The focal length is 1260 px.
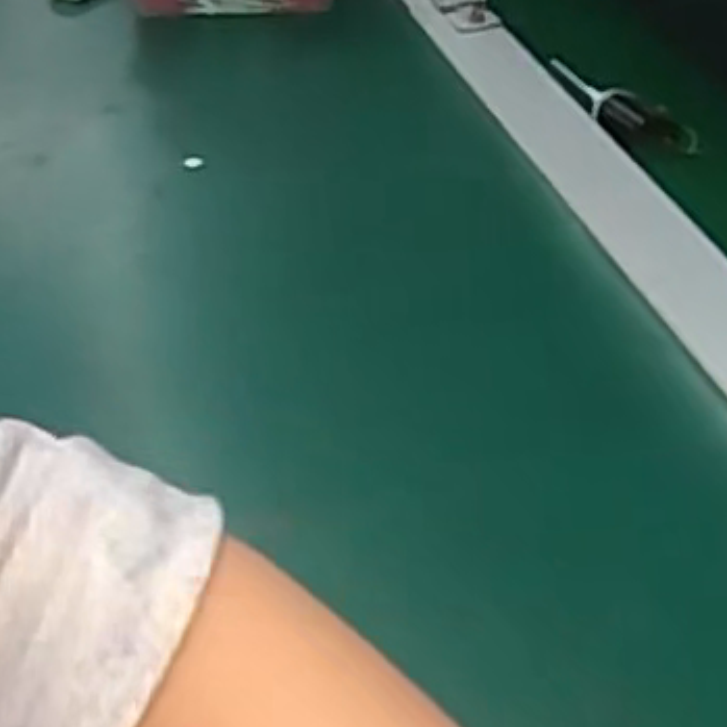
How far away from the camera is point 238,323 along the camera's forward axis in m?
0.85

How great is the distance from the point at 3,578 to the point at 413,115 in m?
0.55

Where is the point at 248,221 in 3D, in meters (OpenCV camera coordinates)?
(-0.074, -0.092, 0.808)

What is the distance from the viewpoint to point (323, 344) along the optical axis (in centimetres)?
84.8

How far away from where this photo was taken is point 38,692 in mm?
228

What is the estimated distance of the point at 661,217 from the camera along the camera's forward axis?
63.3 centimetres

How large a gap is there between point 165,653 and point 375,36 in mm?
605

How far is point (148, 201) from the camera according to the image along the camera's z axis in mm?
824

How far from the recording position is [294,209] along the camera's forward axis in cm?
79.8

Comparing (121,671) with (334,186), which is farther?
(334,186)

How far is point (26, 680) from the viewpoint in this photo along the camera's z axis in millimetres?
231

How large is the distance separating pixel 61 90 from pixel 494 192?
0.31 metres

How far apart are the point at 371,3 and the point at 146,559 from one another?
633 millimetres

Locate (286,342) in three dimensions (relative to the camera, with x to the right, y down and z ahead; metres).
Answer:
(-0.053, -0.015, 0.851)

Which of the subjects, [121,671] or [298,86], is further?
[298,86]

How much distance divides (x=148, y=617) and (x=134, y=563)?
0.036 feet

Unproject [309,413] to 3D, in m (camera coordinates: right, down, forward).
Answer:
(-0.037, 0.032, 0.842)

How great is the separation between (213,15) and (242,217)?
138mm

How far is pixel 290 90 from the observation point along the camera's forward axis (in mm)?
766

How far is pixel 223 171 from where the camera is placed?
2.573 feet
